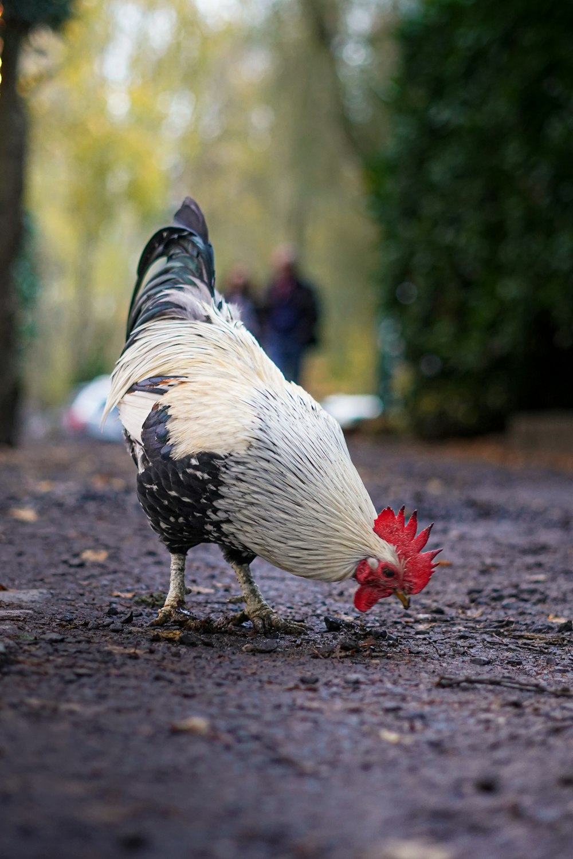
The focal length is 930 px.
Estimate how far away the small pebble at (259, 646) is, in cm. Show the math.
Opposite edges: (243, 645), (278, 645)
True size ≈ 13.7 cm
Size in pixels = 278 - 243 = 35 px
Depth = focal length * true size / size in pixels = 930 * 13.7 / 35 = 364.0 cm
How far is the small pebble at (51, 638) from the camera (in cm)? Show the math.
Opposite edges: (40, 638), (64, 638)
True size ≈ 9.2 cm
Size in pixels = 64 - 40 = 24 px
Depth = focal length * true size / size in pixels = 930 * 9.2 / 24 = 356.5 cm
